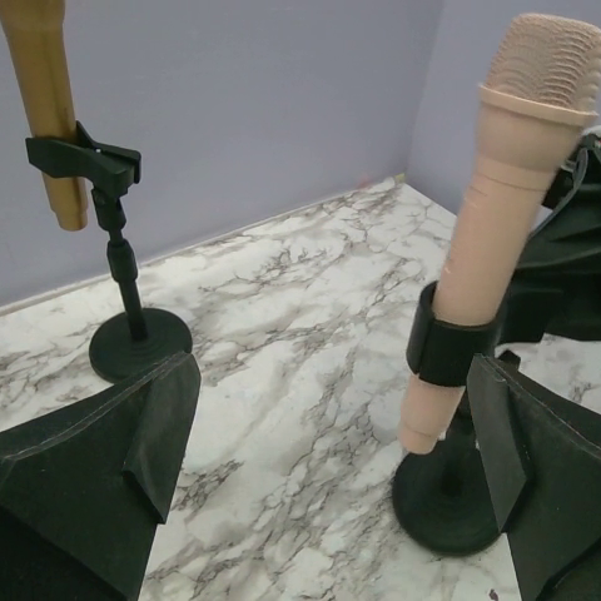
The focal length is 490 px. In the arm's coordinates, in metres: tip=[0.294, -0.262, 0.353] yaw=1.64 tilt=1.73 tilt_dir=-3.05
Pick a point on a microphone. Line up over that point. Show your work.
Microphone: pixel (541, 87)
Where the gripper would land: below the image
Offset right in the image ≈ 0.074 m
Offset up in the image ≈ 0.104 m
Image right, in the arm's axes = (cos(yaw), sin(yaw)) = (cos(1.64), sin(1.64)) = (-0.069, 0.998)
Image up, in the arm's axes = (-sin(yaw), cos(yaw)) = (-0.998, -0.069)
Move = offset right * image right + offset up * image up = 0.074 * (-0.069, 0.998) + 0.104 * (-0.998, -0.069) = (-0.109, 0.067) m
Target = tip + move = (0.294, -0.262) + (-0.109, 0.067) = (0.185, -0.195) m
Distance to move = sqrt((-0.109)^2 + 0.067^2) = 0.128 m
Lined up already (within 0.02 m)? 0.128 >= 0.02, so no
